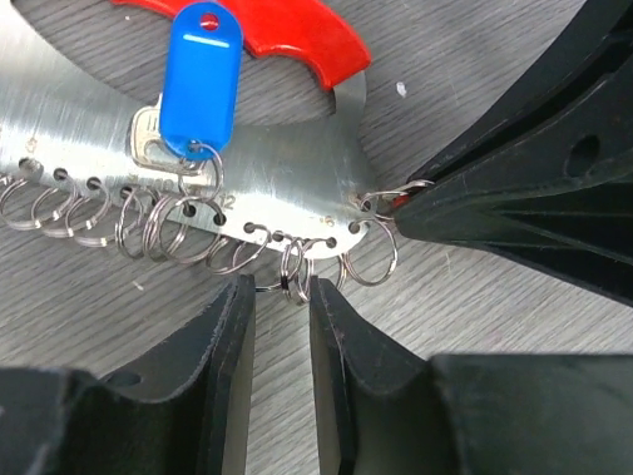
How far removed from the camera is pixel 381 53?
0.176 m

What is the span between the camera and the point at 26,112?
0.470ft

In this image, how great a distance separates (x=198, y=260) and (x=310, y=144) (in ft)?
0.178

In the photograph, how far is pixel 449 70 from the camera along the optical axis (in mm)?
184

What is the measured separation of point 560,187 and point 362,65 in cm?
9.1

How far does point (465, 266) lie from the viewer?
187 mm

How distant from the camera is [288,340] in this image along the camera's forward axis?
0.551 ft

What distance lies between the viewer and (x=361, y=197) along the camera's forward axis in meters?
0.173

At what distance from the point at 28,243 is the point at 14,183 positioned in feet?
0.061

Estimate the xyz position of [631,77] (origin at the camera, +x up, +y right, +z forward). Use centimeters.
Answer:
(2.7, 5.2, 8.3)

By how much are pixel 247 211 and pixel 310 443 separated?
0.083 metres

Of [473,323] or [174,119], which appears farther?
[473,323]

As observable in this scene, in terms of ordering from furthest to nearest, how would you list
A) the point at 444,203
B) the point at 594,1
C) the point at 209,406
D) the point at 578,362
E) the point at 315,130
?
the point at 315,130 > the point at 444,203 > the point at 594,1 > the point at 209,406 > the point at 578,362

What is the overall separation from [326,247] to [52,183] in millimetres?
90

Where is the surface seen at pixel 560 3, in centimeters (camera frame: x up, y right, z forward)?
(9.4, 9.8, 19.8)

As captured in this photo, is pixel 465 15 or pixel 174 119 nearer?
pixel 174 119

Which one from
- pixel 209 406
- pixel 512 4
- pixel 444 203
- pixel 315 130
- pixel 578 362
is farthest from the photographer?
pixel 512 4

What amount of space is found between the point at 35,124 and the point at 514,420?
15.5cm

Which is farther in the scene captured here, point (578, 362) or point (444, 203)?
point (444, 203)

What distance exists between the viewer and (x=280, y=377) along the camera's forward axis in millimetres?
167

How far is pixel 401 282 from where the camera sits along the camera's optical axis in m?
0.180

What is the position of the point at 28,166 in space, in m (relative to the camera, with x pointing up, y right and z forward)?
(0.022, -0.087, 0.144)

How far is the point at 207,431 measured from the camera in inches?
2.60
